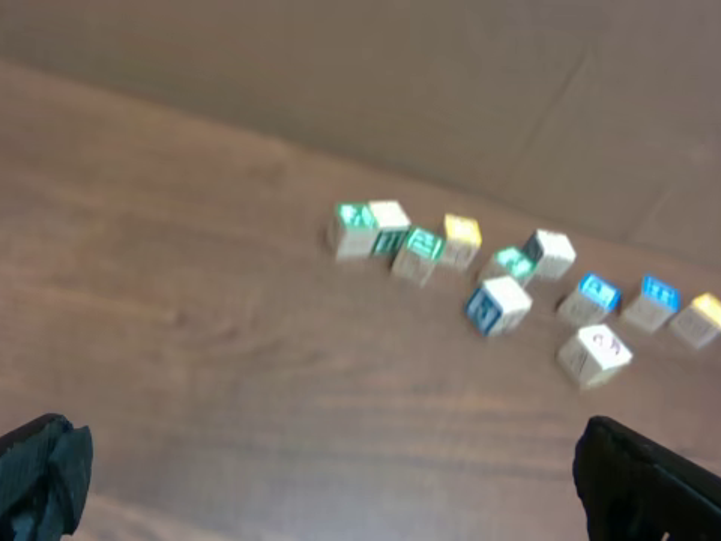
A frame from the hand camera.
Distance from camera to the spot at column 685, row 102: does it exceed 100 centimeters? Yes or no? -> No.
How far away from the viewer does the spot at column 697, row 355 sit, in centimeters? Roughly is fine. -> Depth: 45 centimeters.
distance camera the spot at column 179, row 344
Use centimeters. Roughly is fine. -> It's roughly 29 centimeters from the lens.
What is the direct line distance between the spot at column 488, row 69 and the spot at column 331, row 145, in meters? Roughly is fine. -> That's roughly 0.17 meters.
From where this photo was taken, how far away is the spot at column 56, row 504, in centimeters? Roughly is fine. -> The spot at column 56, row 504 sits about 8 centimeters away.
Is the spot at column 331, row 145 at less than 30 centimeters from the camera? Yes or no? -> No.
